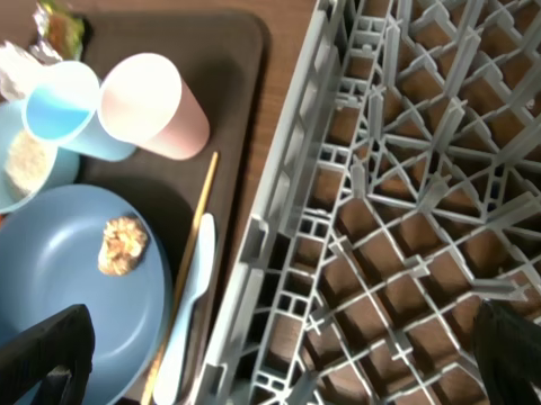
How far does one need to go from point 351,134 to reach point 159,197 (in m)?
0.20

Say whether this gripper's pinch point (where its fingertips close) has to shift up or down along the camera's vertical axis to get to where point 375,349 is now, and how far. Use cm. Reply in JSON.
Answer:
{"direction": "down", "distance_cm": 8.5}

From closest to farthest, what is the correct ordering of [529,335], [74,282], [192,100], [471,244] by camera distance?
[529,335] → [471,244] → [192,100] → [74,282]

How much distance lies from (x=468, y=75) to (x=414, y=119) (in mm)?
66

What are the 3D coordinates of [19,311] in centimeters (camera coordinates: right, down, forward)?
(-24.7, 10.7, 36.9)

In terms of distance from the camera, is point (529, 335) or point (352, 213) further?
point (352, 213)

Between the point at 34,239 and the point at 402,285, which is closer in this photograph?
the point at 402,285

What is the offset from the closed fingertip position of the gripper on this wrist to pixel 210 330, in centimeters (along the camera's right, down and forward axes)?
(-5.7, 8.0, 23.3)

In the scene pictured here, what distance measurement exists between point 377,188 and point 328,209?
0.05m

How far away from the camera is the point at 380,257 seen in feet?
1.01

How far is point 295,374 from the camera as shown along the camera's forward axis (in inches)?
11.75

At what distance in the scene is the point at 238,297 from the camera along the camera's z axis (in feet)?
0.76

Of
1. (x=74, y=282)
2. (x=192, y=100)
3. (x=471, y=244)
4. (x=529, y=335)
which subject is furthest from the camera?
(x=74, y=282)

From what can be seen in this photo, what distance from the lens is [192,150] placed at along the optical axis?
35.9 cm

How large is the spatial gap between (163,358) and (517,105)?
37.3 centimetres

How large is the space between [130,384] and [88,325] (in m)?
0.24

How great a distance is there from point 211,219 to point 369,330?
0.17m

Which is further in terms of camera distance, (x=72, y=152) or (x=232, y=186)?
(x=72, y=152)

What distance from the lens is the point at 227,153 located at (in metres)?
0.36

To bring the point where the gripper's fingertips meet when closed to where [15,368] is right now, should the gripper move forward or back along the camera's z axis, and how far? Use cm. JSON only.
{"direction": "back", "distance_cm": 2.8}

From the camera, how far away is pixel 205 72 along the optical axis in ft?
1.29

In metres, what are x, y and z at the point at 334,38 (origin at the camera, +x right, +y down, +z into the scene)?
(0.053, -0.135, 0.298)

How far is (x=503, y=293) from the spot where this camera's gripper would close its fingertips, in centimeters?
17.3

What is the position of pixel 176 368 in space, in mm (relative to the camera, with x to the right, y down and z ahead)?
(-83, 147, 327)

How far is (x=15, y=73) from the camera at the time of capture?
40.9 centimetres

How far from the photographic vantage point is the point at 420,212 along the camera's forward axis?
29.6 centimetres

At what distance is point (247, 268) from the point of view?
235 mm
